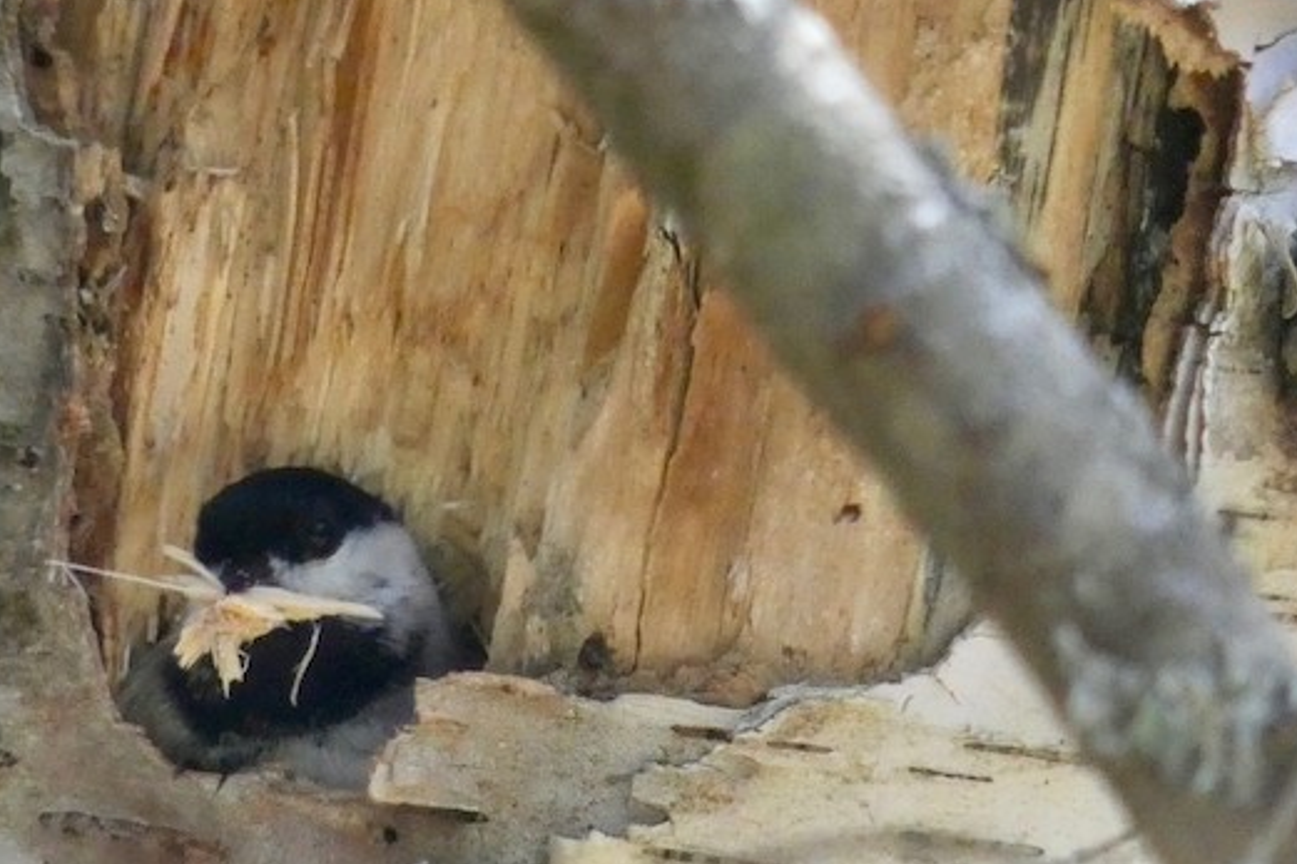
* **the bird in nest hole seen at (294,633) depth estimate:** 53.1 centimeters
